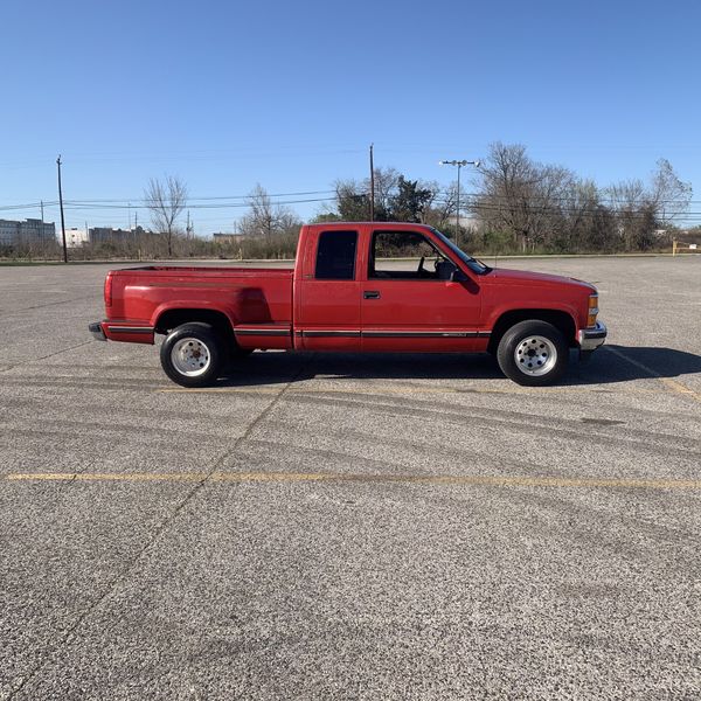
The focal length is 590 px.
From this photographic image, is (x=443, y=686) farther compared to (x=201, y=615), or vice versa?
(x=201, y=615)

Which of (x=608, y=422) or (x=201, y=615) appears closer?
(x=201, y=615)

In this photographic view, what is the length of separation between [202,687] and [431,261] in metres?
5.68

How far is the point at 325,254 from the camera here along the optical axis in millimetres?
7031

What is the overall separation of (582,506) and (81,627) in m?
3.02

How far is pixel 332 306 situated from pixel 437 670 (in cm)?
496

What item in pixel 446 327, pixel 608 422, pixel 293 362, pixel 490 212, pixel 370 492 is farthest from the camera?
pixel 490 212

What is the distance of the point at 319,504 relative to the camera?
3.94m

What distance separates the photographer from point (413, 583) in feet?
9.91

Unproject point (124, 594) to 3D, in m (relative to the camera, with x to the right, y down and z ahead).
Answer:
(-1.13, 1.21, 2.94)

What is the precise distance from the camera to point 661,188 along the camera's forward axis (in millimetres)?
74000

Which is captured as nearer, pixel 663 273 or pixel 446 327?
pixel 446 327

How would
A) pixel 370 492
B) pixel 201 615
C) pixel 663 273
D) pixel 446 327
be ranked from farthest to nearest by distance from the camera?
1. pixel 663 273
2. pixel 446 327
3. pixel 370 492
4. pixel 201 615

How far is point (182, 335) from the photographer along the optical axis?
22.8ft

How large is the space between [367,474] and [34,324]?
10731 millimetres

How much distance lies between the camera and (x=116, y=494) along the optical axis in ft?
13.4

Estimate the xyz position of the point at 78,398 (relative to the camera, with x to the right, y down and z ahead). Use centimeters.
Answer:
(-305, 55, 664)

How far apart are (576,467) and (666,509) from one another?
2.61ft

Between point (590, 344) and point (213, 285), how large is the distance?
448 cm

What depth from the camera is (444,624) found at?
2.70 meters

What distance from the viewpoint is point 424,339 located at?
701 cm

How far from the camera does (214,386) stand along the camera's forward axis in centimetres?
725

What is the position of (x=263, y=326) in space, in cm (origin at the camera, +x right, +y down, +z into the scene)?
(-104, -28, 702)
